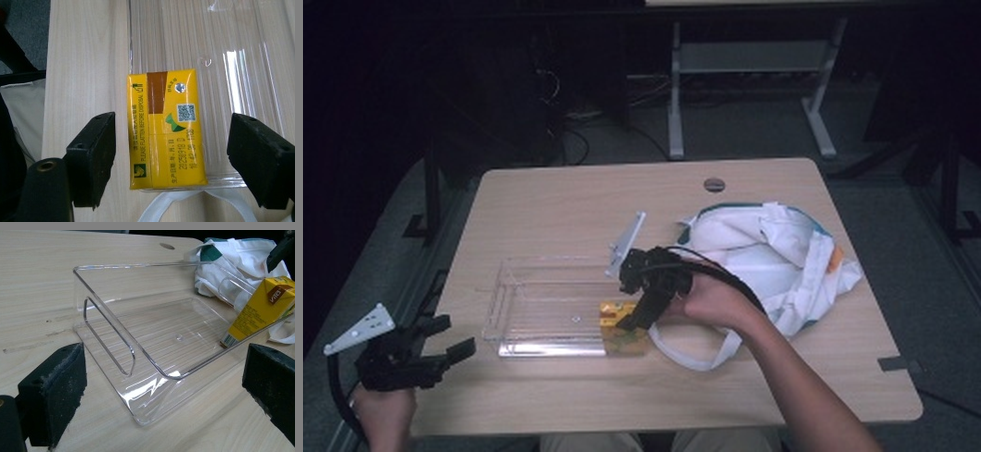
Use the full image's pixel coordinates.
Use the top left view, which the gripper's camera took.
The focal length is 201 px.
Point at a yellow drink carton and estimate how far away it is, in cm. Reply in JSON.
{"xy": [167, 129], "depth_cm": 10.6}
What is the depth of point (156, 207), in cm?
19.2
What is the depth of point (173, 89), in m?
0.111
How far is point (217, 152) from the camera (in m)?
0.213
